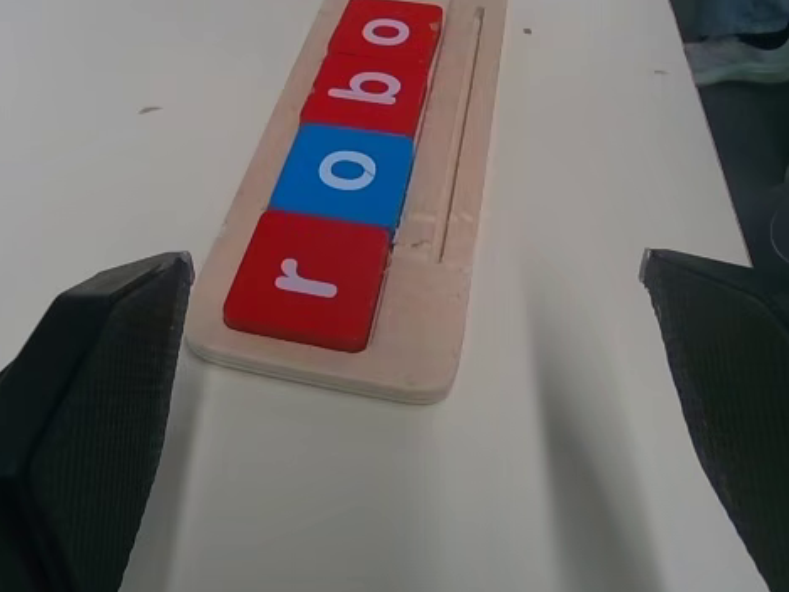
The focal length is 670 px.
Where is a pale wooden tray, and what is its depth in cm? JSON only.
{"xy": [407, 362], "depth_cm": 14.7}
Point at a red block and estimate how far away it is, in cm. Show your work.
Position in the image: (307, 285)
Edge pixels: (241, 265), (379, 293)
Size in pixels = sqrt((379 - 241)^2 + (293 - 265)^2) = 141 px
True size ≈ 3.3 cm
Distance from the camera = focal length * true size / size in pixels = 670 * 3.3 / 141 = 15.7 cm
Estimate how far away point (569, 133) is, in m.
0.200
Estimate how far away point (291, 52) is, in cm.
21.6
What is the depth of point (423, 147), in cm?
18.8
